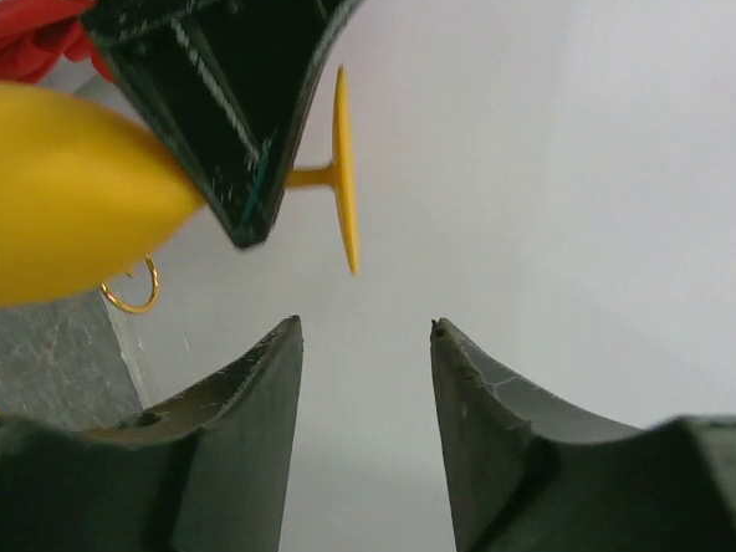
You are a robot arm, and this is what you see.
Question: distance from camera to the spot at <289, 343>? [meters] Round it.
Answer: 0.12 m.

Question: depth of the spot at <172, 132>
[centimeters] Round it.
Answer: 15 cm.

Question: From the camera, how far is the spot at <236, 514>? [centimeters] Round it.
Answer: 8 cm.

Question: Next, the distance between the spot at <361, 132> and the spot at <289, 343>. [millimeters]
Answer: 447 mm.

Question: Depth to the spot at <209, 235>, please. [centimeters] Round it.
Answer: 59 cm.

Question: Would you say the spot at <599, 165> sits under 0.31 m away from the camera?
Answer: No.

